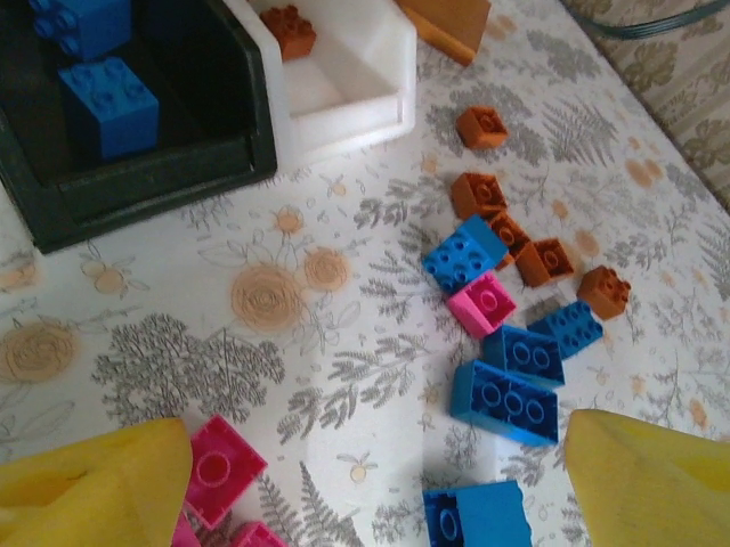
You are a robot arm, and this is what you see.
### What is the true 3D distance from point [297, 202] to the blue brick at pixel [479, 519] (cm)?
20.4 cm.

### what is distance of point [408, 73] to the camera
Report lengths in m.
0.301 m.

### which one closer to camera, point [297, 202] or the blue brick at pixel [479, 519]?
The blue brick at pixel [479, 519].

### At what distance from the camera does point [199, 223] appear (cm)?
24.9 cm.

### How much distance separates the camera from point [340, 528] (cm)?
21.0 cm.

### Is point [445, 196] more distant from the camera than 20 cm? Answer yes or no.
Yes.

